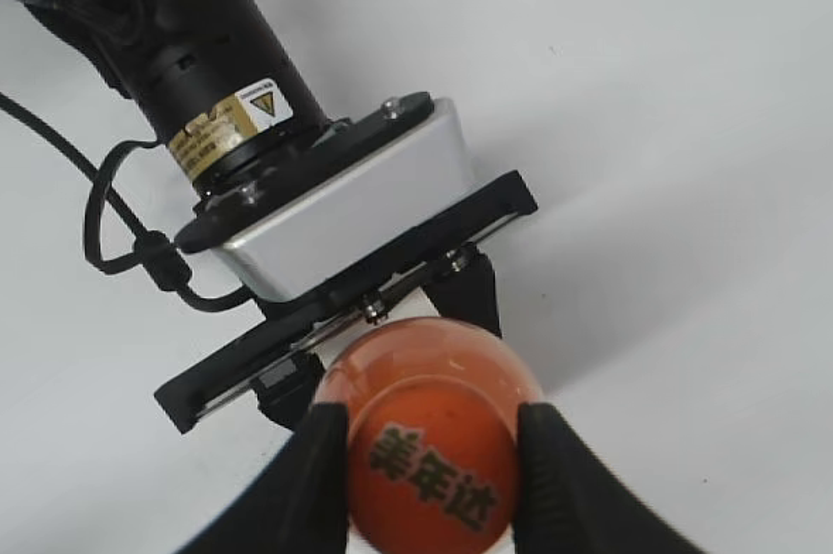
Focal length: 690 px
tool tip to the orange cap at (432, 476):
0.012 metres.
